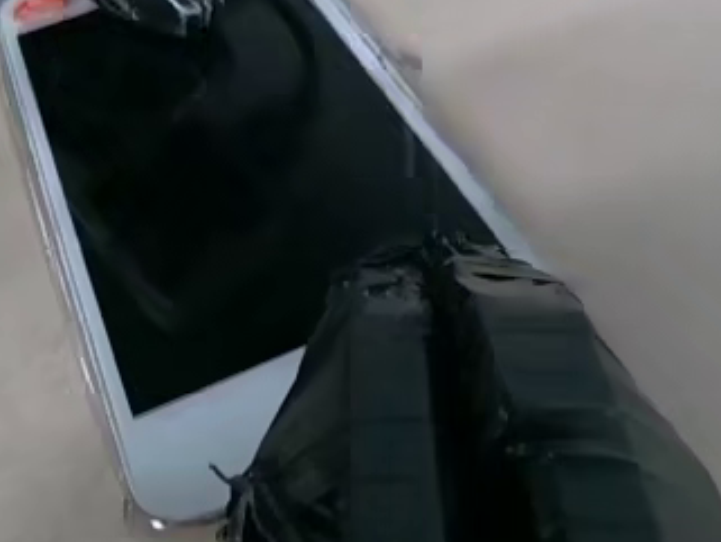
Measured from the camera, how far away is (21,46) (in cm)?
14.3

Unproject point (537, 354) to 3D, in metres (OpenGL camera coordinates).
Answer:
(0.014, -0.006, -0.069)

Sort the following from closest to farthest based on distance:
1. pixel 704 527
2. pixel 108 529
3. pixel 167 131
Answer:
pixel 704 527 → pixel 108 529 → pixel 167 131

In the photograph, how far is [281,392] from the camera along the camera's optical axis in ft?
0.346

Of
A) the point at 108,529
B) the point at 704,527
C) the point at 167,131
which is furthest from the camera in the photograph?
the point at 167,131

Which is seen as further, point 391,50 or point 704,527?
point 391,50

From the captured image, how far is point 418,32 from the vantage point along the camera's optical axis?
14.1 centimetres

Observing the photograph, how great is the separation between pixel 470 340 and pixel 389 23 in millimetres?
83

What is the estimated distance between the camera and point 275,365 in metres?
0.108

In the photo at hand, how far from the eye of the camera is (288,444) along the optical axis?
0.217ft

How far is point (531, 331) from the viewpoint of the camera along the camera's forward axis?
0.071 m

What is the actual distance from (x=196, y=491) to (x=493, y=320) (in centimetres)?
4.5

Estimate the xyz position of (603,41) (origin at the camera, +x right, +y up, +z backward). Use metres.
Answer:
(0.038, 0.036, -0.136)

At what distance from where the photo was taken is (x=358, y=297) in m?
0.080

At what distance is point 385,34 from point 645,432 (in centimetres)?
9.2

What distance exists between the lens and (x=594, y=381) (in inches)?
2.64

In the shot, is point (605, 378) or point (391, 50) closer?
point (605, 378)

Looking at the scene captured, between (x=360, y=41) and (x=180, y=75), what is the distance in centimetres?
2.9

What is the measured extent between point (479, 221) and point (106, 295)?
0.165 feet

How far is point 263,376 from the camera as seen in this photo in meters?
0.107

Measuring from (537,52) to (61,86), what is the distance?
0.245 feet

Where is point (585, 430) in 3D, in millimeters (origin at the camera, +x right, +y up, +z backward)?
(16, -11, -63)

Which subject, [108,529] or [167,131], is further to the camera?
[167,131]
